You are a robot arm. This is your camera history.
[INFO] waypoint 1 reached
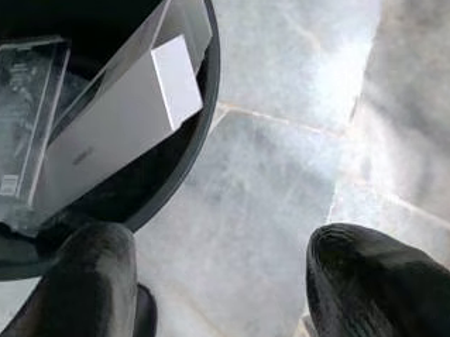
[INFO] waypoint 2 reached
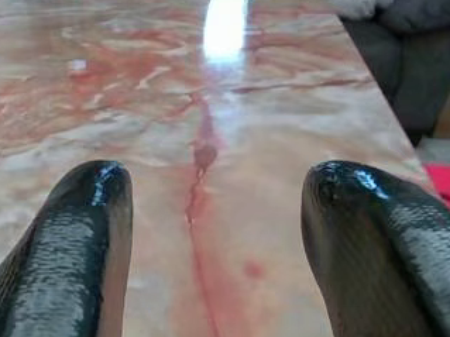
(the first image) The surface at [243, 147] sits 662 mm from the camera.
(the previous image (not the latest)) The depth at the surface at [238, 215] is 652 mm.
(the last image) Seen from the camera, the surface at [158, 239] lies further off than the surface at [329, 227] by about 205 mm.
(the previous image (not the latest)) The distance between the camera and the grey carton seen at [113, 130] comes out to 410 mm.
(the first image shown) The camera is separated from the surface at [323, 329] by 97 mm.
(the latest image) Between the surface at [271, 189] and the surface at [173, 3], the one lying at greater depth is the surface at [173, 3].
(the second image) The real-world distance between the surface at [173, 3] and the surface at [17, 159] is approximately 593 mm.
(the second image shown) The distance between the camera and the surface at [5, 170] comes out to 359 mm.
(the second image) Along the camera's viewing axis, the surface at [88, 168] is 90 mm out.
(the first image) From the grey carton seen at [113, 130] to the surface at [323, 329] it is 333 mm.
